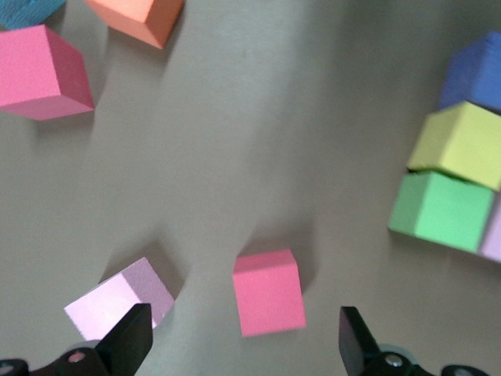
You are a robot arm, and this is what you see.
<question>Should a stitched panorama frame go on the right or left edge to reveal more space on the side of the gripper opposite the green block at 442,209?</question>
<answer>Left.</answer>
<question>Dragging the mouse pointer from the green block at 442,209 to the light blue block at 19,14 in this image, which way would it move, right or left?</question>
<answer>Left.</answer>
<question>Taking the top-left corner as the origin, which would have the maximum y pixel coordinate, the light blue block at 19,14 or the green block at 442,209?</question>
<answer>The green block.</answer>
